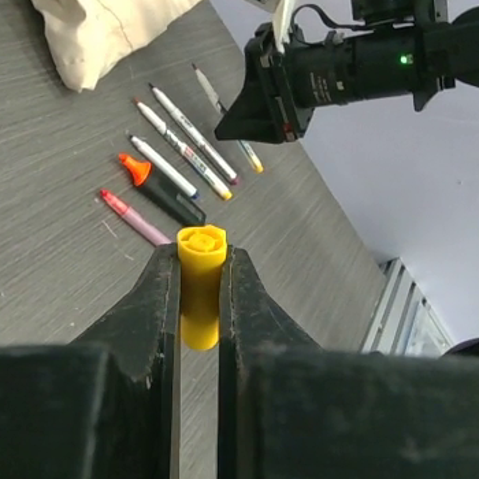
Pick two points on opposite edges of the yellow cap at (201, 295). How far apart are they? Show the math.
Actual span ≈ 3.1 cm
Edge pixels: (201, 227), (201, 349)
Apparent span = 349 - 227 = 122 px
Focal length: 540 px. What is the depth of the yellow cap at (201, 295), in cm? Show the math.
Distance from the camera = focal length × actual span / apparent span = 540 × 3.1 / 122 = 13.7 cm
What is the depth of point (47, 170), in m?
0.396
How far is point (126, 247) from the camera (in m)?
0.420
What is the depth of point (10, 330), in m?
0.323
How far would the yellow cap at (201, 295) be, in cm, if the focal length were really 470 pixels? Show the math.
Distance from the camera = focal length × actual span / apparent span = 470 × 3.1 / 122 = 11.9 cm
